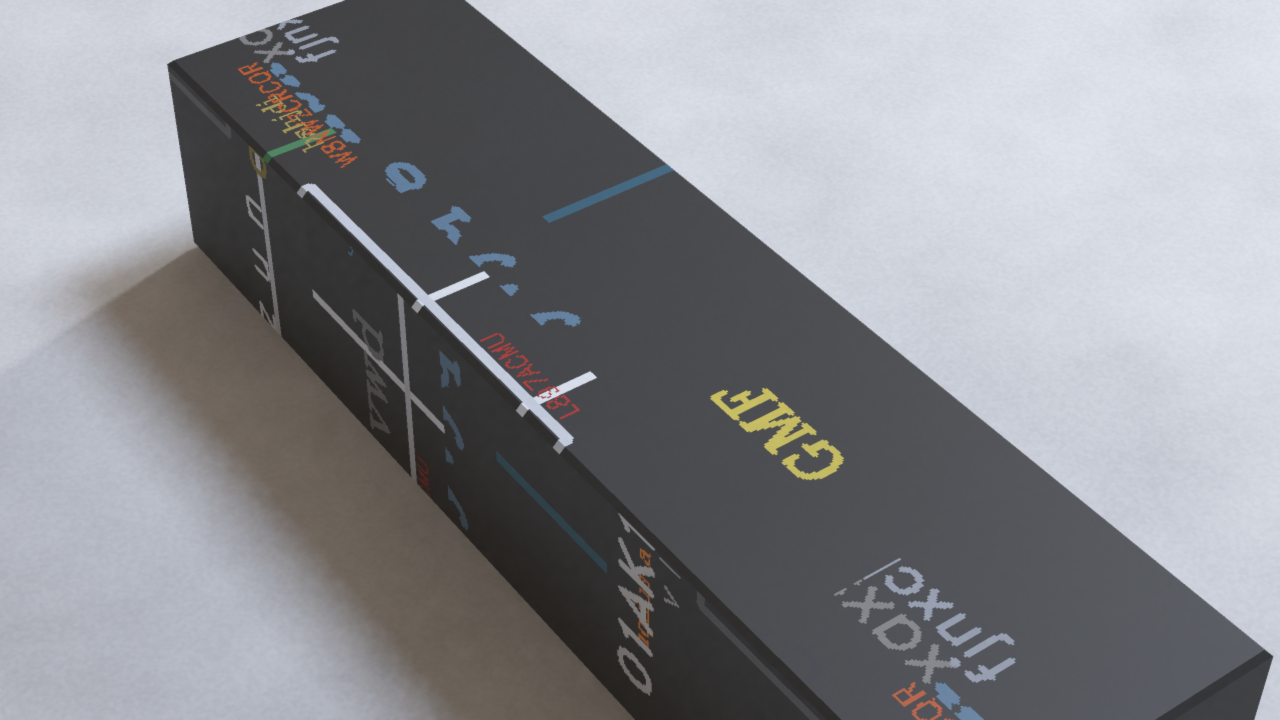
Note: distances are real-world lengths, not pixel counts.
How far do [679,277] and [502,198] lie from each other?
2.9cm

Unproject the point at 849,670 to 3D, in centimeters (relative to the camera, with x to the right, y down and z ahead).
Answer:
(2.2, 3.3, 23.6)

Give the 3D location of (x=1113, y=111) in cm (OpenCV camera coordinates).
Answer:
(8.0, -4.2, 37.6)

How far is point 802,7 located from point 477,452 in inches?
5.83

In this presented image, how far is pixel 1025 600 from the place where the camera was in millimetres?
244

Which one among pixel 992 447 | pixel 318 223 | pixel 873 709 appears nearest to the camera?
pixel 873 709

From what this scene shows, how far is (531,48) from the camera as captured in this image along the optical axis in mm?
388

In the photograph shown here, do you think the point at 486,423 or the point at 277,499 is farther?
the point at 277,499

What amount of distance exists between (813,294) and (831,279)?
0.058m

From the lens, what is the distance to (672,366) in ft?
0.893

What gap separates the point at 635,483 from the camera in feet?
0.842

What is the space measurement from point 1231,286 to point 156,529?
165 millimetres

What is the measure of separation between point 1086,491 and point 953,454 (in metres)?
0.052

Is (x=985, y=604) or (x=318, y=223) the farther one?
(x=318, y=223)

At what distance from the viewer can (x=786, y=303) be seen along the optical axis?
0.924 ft

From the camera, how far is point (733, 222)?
29.4cm

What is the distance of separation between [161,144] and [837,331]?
0.139 metres

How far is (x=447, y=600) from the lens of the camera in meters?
0.289

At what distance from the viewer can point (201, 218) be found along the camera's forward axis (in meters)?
0.337

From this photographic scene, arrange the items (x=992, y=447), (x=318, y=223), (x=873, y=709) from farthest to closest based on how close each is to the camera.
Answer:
(x=318, y=223), (x=992, y=447), (x=873, y=709)

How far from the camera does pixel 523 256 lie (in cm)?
28.8

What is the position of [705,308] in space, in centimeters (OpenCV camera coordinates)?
(0.8, -0.7, 28.1)
